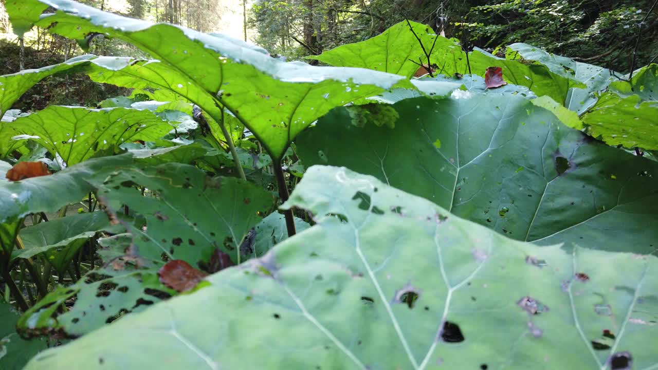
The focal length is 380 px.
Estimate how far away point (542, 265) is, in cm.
36.1
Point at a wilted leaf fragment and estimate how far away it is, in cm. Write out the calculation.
Pixel: (180, 275)
Edge pixels: (158, 273), (230, 260)
Size in pixels = √((230 − 158)² + (273 − 260)²) = 73 px
Actual size ≈ 8.0 cm
Depth = focal length × actual size / size in pixels = 380 × 8.0 / 73 = 41.6 cm
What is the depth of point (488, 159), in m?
0.580
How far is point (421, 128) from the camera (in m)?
0.590
